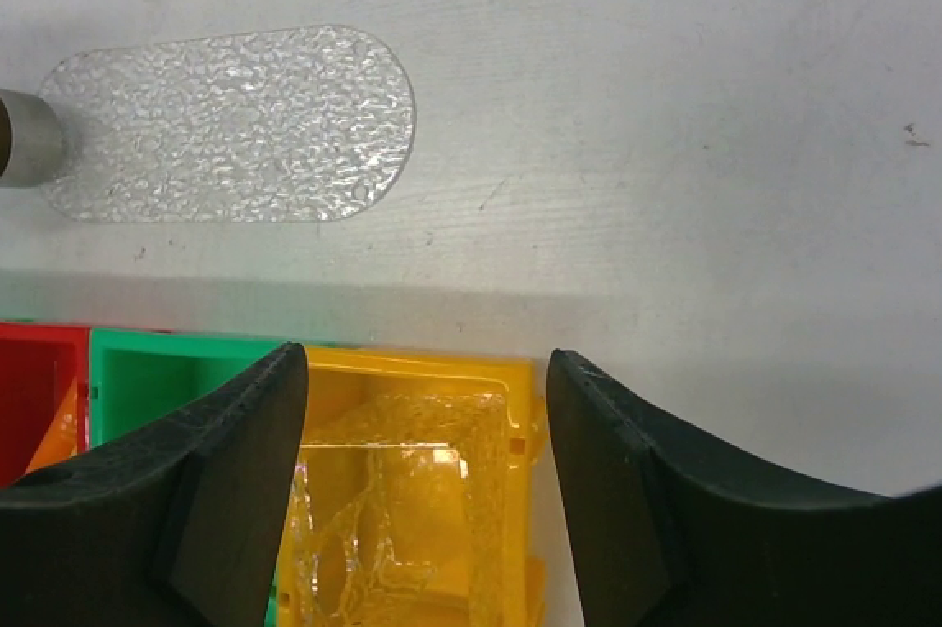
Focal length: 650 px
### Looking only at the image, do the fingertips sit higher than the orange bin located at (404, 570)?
Yes.

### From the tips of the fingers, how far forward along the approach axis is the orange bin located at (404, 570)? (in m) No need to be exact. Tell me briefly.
Something like 0.03 m.

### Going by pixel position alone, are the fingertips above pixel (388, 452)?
Yes.

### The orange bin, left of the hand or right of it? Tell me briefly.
For the orange bin, it's left.

